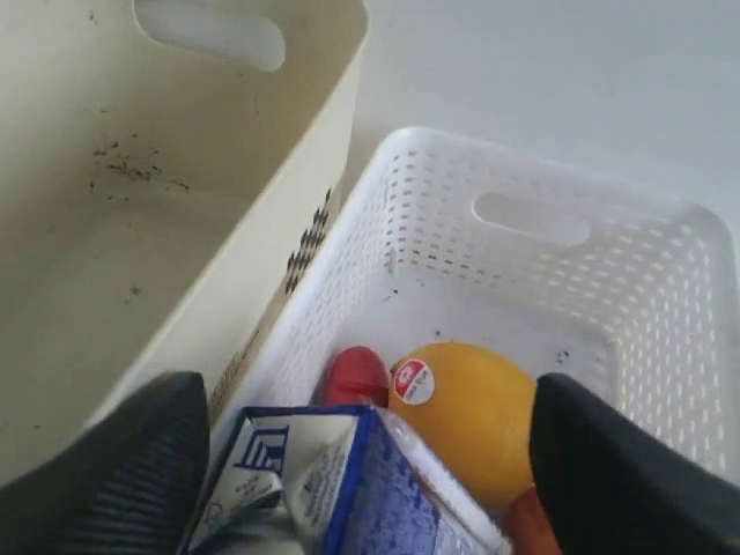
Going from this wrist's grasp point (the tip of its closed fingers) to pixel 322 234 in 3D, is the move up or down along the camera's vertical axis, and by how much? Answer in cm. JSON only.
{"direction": "up", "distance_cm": 4.2}

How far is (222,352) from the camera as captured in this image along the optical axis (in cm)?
15.3

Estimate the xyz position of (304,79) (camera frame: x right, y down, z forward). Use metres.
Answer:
(-0.029, -0.081, 0.263)

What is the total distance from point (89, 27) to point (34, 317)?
141 millimetres

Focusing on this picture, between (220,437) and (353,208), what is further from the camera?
(353,208)

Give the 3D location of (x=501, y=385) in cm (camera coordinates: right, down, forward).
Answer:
(4.9, 4.8, 20.9)

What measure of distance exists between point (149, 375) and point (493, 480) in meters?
0.135

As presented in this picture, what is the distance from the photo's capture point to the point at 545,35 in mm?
222

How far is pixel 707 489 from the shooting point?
76 millimetres

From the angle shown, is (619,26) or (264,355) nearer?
(264,355)

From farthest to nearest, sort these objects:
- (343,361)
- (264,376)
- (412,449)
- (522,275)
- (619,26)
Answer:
1. (522,275)
2. (343,361)
3. (619,26)
4. (264,376)
5. (412,449)

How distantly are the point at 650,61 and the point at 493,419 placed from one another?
145mm

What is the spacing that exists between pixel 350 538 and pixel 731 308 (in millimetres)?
159

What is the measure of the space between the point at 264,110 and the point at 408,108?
0.074 metres

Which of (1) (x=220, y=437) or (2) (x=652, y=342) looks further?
(2) (x=652, y=342)

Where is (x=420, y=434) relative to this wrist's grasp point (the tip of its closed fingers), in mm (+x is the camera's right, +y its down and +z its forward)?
(17, 30, 83)

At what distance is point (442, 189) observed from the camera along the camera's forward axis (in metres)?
0.270

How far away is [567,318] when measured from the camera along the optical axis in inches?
11.60

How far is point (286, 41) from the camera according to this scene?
255 millimetres

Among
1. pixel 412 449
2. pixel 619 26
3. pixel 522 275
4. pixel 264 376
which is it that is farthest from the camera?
pixel 522 275

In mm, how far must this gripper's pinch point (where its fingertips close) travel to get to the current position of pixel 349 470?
18

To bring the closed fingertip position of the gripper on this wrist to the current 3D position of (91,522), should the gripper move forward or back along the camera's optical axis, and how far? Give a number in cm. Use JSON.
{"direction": "back", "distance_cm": 4.8}

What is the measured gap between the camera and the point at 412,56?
246mm

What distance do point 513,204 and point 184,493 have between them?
0.203 metres

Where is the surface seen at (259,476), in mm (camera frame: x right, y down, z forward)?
(-27, 55, 141)

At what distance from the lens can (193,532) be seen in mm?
139

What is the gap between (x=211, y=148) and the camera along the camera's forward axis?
0.316m
